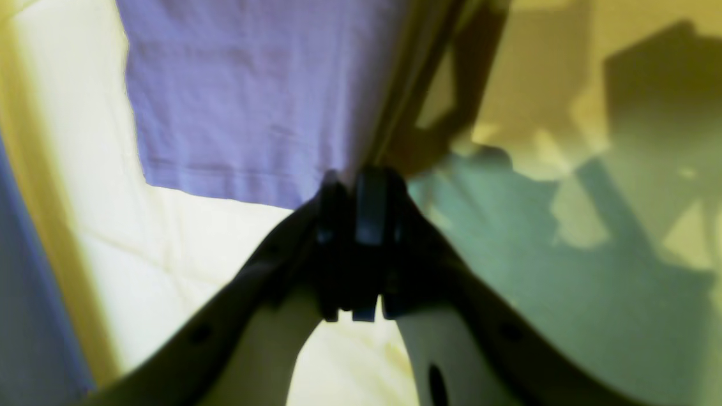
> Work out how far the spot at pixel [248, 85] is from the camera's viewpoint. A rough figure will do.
19 cm
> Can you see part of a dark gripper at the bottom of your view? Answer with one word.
Yes
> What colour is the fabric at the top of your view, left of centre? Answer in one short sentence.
The fabric is a purplish blue.
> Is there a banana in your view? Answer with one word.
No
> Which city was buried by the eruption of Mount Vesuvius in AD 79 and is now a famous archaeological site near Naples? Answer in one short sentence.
The city was Pompeii.
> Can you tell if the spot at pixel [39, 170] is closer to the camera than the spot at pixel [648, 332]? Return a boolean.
false
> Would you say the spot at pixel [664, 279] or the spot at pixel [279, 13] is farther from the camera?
the spot at pixel [279, 13]
